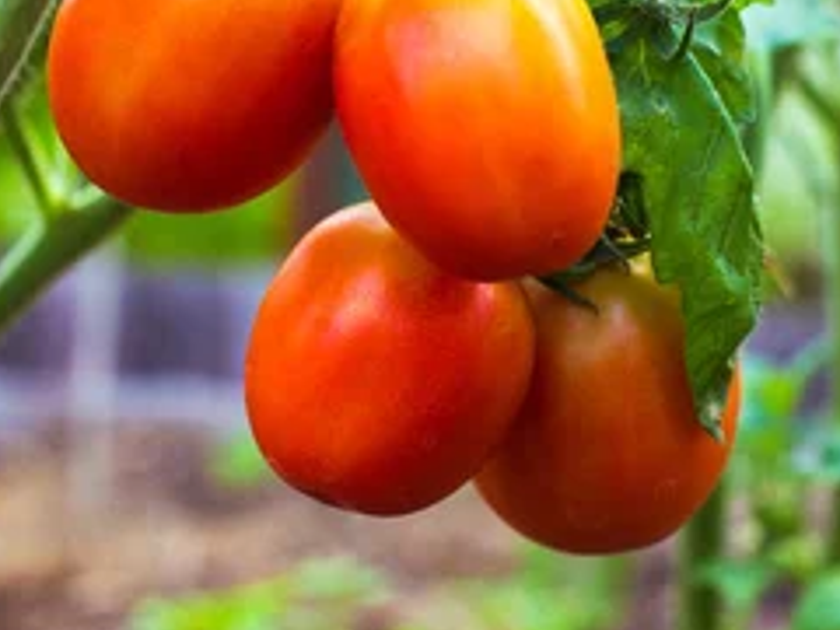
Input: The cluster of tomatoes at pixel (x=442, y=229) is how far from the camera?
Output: About 0.536 m.
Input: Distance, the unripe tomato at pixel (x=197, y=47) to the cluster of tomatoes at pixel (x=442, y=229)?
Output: About 0.052 m.
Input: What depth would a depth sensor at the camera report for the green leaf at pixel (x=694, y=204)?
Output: About 0.567 m.
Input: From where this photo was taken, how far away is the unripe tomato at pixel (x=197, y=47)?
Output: About 0.547 m.
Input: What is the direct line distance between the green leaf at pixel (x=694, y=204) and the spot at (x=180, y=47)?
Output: About 0.095 m.
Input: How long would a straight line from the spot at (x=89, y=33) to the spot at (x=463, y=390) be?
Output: About 0.090 m.
